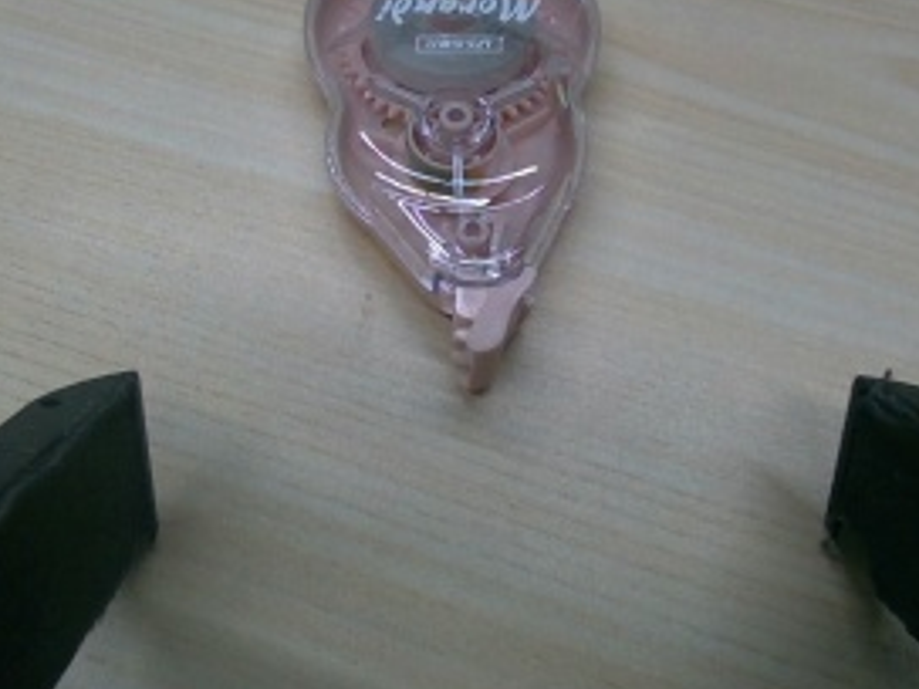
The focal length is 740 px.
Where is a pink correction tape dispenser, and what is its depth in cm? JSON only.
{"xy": [454, 32], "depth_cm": 12.3}
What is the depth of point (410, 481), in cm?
10.3
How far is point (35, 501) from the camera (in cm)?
6.3
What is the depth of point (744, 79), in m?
0.139
